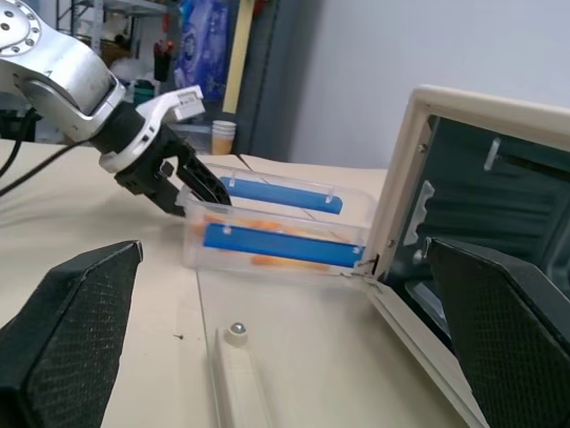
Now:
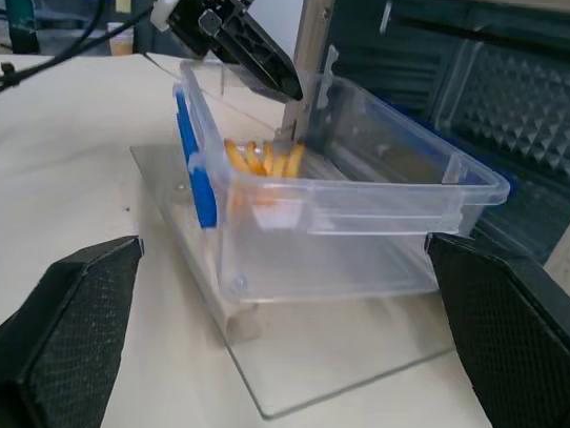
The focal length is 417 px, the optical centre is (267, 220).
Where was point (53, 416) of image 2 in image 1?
on the gripper
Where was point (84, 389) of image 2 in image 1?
on the gripper
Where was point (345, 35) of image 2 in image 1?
[443, 171]
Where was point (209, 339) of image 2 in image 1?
out of view
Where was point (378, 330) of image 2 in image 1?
out of view
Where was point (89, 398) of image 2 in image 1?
on the gripper
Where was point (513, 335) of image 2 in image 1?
on the gripper
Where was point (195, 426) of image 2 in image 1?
out of view
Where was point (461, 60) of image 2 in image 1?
out of view
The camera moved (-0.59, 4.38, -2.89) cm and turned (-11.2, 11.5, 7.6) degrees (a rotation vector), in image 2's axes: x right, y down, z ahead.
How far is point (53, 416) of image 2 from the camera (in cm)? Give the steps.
In image 1: it moves with the camera, so can't triangulate
Depth by eye: about 5.9 cm
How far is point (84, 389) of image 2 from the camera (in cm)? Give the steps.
In image 1: it moves with the camera, so can't triangulate
Depth by eye: about 6.8 cm
